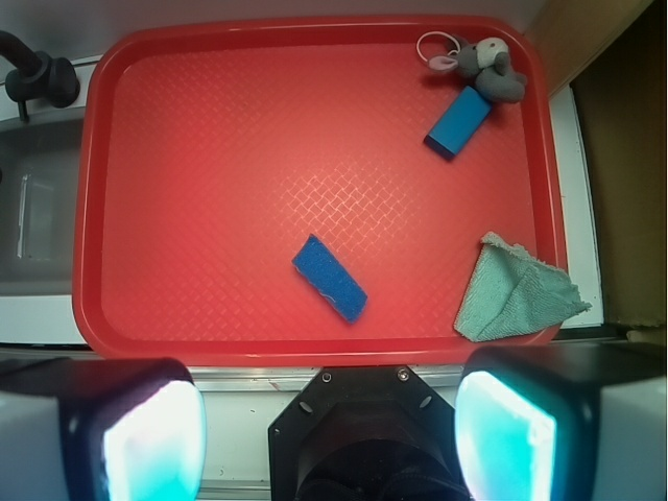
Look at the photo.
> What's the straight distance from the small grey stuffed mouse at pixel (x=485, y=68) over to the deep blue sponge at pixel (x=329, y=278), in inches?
Roughly 9.4 inches in a straight line.
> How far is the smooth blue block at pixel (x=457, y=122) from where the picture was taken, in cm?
It's 31.0 centimetres away.
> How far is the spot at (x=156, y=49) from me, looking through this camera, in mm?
Its depth is about 329 millimetres.
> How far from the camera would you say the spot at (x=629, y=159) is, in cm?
26.9 centimetres or so.
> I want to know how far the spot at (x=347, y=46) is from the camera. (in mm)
Its depth is about 328 millimetres.
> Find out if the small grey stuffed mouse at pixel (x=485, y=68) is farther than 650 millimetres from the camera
no
